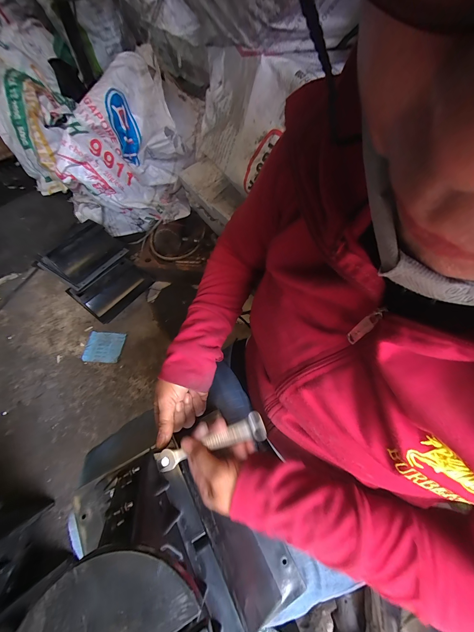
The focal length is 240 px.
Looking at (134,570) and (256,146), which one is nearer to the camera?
(134,570)

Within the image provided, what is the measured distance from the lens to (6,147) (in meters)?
1.375

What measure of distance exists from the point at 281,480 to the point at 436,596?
0.481 ft

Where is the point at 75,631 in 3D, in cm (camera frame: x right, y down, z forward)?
(-9.3, 18.1, 14.0)

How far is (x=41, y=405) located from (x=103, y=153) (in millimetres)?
871

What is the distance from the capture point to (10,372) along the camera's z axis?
0.881 m

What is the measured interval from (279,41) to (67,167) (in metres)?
0.691

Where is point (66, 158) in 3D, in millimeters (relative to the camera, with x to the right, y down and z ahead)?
(-522, -483, 744)

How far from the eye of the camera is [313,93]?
206 mm

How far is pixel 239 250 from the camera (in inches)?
15.75

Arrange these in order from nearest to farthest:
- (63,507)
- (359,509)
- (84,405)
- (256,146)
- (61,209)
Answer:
(359,509), (256,146), (63,507), (84,405), (61,209)

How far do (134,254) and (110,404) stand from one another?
2.145 feet

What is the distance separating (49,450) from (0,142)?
171.0 cm

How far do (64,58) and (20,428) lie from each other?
1903 millimetres

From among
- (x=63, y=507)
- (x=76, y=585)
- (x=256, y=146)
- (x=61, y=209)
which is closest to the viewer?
(x=76, y=585)

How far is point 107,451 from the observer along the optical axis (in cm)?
39.5

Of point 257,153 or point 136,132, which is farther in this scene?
point 136,132

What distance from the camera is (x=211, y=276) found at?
1.305ft

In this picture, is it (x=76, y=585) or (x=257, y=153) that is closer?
(x=76, y=585)

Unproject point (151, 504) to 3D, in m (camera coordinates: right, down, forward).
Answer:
(-0.087, 0.193, 0.248)

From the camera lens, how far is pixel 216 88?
0.572 m

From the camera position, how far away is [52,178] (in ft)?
4.188

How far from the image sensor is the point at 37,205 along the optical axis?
1318mm
